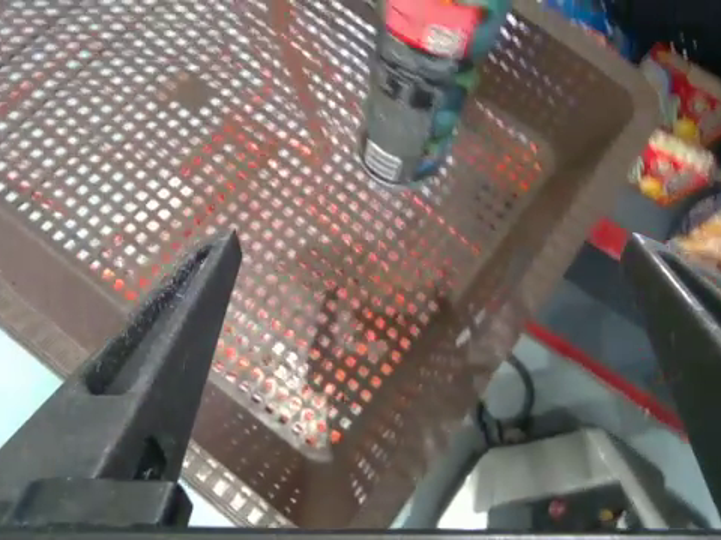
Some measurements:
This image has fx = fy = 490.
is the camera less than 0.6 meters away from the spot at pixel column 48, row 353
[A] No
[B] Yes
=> [B] Yes
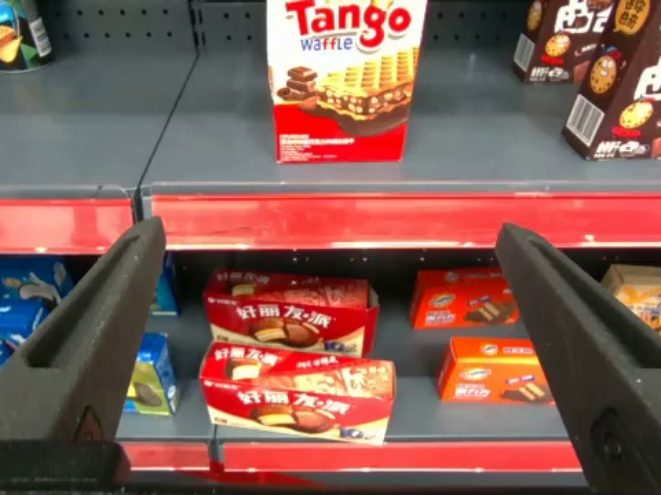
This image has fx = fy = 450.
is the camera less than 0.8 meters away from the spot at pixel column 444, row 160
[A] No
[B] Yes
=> [B] Yes
